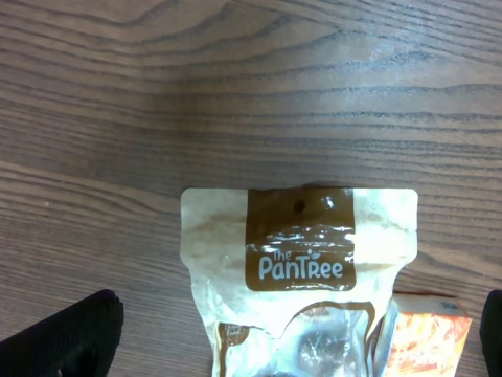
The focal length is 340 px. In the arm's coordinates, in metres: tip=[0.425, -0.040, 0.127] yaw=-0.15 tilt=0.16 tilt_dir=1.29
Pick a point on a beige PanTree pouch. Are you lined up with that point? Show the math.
Beige PanTree pouch: pixel (296, 252)
Spot straight below the gripper: (291, 182)
Gap right in the image ≈ 0.004 m
Gap up in the image ≈ -0.039 m
Image right, in the arm's axes = (cos(yaw), sin(yaw)) = (cos(-0.15), sin(-0.15)) = (0.989, -0.149)
Image up, in the arm's axes = (-sin(yaw), cos(yaw)) = (0.149, 0.989)
Move = gap right × image right + gap up × image up = 0.004 × (0.989, -0.149) + (-0.039) × (0.149, 0.989) = (-0.002, -0.039) m
New position = tip + move = (0.425, -0.040) + (-0.002, -0.039) = (0.423, -0.079) m
Distance to move = √((-0.002)² + (-0.039)²) = 0.039 m
Lined up (within 0.02 m)? 0.039 ≥ 0.02, so no
